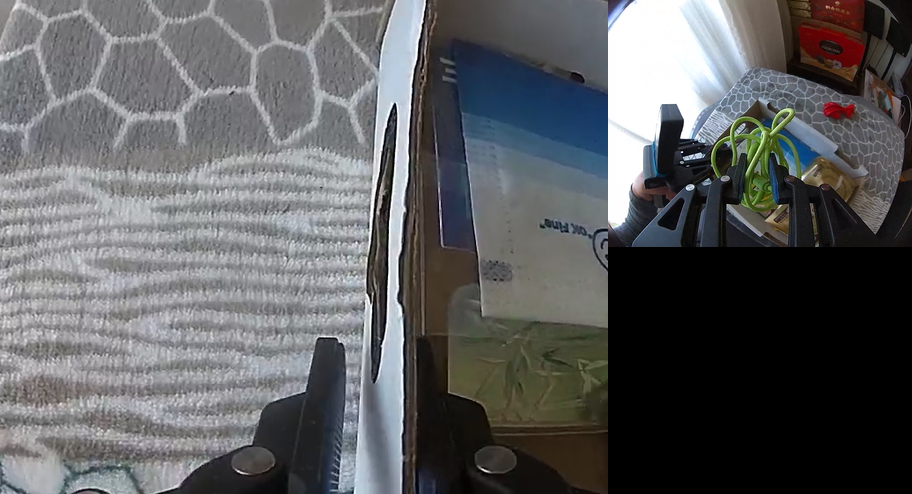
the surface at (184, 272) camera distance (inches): 6
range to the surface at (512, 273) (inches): 5
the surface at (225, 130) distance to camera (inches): 7
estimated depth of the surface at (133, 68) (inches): 7
